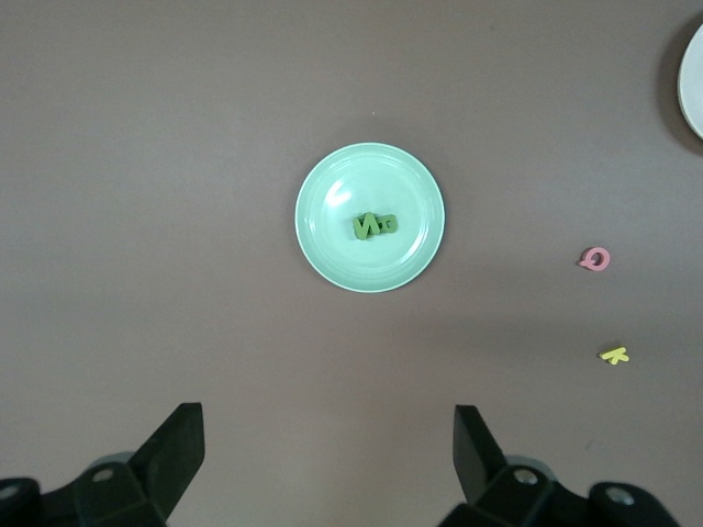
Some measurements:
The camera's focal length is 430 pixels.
What's the distance to the point at 644,60 from the camera position? No need to be exact. Answer: around 553 millimeters
Please determine how far apart the point at 138,19 and the point at 644,60 are. No need to be exact. Answer: around 680 millimeters
Compute the depth of the point at 422,88 in camera coordinates. No need to be exact. Answer: around 572 millimeters
How far away does the point at 96,255 sit from the point where this was shot? No need to be exact. Answer: around 622 millimeters
